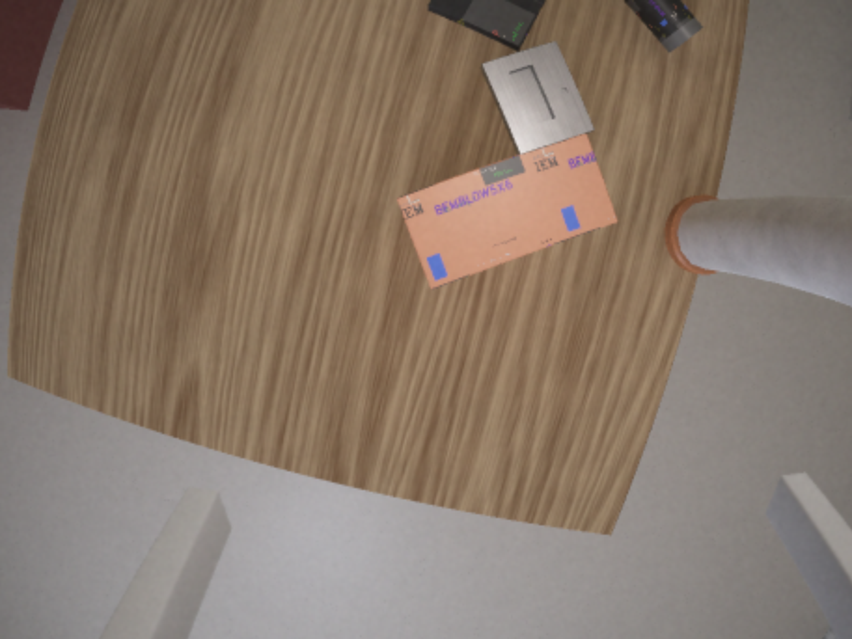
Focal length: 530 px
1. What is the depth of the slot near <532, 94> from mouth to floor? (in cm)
approx. 1.2 cm
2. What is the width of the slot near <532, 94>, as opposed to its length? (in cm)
approx. 2.7 cm
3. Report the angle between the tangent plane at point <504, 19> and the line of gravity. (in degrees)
approx. 90°
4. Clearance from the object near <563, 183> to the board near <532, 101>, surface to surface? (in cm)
approx. 1.5 cm
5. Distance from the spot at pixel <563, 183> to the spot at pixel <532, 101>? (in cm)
approx. 21.7 cm
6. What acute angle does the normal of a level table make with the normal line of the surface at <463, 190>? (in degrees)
approx. 0°
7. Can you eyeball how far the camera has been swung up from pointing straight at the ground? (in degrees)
approx. 8°
